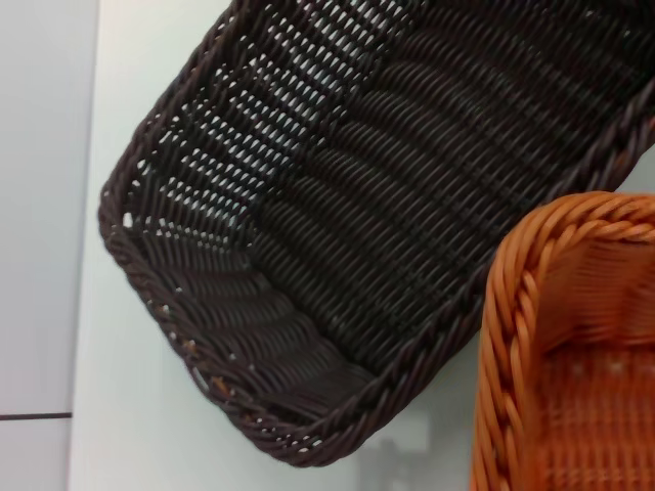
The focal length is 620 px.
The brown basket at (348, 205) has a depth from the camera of seventeen inches.
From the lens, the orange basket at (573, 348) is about thirteen inches away.
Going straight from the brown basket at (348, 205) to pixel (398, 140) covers two inches.
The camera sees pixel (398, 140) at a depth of sixteen inches.
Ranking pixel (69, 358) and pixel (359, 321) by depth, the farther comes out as pixel (69, 358).
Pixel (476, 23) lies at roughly sixteen inches from the camera.
